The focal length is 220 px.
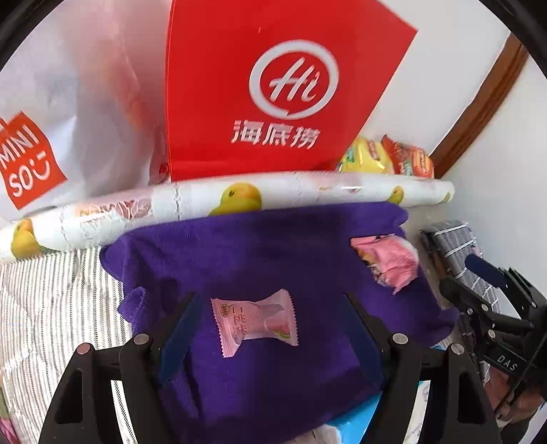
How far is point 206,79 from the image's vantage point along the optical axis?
0.479 feet

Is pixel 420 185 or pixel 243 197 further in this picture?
pixel 420 185

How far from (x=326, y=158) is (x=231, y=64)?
6.69 inches

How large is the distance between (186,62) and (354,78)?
155mm

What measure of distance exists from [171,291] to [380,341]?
17.1cm

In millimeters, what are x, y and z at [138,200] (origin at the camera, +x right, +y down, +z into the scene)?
(-118, -21, 166)

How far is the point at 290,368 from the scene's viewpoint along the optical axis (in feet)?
0.546

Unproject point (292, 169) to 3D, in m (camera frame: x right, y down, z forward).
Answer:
(0.024, -0.066, 0.269)

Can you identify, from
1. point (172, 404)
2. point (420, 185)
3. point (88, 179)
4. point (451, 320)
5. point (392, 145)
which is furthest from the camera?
point (392, 145)

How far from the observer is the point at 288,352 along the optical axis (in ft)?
0.575

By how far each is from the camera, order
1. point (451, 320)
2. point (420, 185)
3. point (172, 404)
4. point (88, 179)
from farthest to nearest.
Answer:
point (420, 185) → point (451, 320) → point (88, 179) → point (172, 404)

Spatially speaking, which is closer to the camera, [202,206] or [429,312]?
[202,206]

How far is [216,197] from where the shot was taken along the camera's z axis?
194mm

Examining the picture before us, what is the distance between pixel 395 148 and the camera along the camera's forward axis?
1.329ft

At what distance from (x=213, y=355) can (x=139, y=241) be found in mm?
118

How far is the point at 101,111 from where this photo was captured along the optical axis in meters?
0.120

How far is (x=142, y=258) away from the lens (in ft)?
0.541

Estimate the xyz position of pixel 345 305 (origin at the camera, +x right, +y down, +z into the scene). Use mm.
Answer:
(36, 41, 99)

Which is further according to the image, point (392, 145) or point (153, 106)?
point (392, 145)

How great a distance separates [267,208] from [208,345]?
143 mm

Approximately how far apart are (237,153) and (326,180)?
104mm

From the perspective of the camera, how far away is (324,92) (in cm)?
18.5

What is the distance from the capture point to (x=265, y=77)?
6.30 inches
